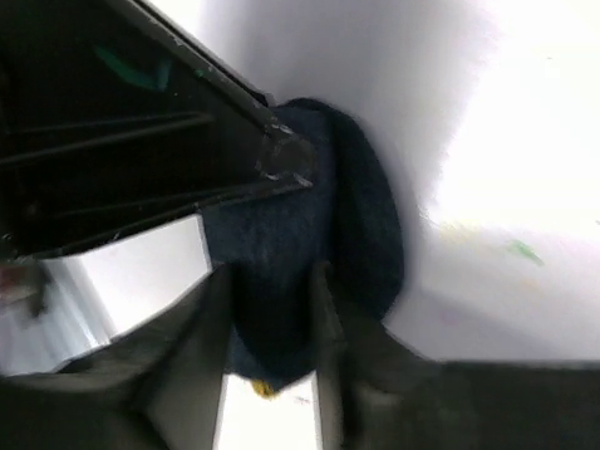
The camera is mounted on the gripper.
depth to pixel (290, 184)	0.136 meters
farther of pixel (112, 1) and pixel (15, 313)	pixel (15, 313)
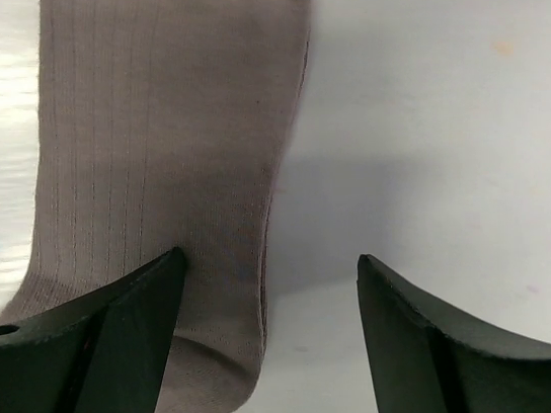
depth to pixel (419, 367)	0.080 meters
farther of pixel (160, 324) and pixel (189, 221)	pixel (189, 221)
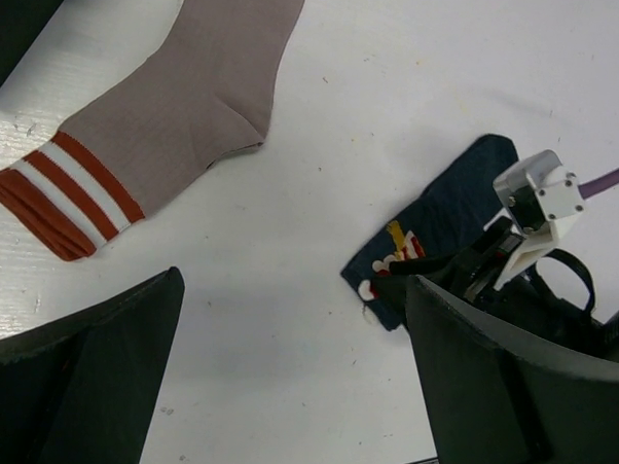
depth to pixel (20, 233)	0.249 meters
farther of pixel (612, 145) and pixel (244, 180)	pixel (612, 145)
